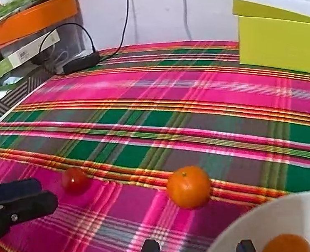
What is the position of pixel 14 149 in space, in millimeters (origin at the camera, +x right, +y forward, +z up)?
(-233, 377, -26)

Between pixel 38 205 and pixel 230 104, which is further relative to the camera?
pixel 230 104

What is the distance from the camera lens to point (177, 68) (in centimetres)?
48.9

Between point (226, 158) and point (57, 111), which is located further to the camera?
point (57, 111)

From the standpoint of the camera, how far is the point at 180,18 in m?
0.677

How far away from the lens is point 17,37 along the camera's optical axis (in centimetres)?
67.4

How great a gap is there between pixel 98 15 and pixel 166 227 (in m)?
0.755

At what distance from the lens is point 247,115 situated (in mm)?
305

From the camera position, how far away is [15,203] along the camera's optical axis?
157mm

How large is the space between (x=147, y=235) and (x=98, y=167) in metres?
0.114

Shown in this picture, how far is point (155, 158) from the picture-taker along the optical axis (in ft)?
0.896

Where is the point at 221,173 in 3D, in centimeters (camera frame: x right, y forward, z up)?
(6.3, 23.2, -4.4)

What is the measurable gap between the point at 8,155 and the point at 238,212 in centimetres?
35.6

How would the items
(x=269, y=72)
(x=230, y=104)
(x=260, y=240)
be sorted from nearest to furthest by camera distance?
(x=260, y=240)
(x=230, y=104)
(x=269, y=72)

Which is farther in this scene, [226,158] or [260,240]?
[226,158]

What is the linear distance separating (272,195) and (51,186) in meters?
0.237

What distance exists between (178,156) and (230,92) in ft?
0.506

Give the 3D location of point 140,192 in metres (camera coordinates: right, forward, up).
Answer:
(-0.014, 0.234, -0.062)

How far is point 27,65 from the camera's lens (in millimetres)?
638

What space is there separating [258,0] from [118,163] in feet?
1.456

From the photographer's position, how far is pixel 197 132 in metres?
0.296

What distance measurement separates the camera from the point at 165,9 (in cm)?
68.0

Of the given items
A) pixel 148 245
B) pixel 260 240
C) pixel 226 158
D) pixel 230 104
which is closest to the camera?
pixel 148 245
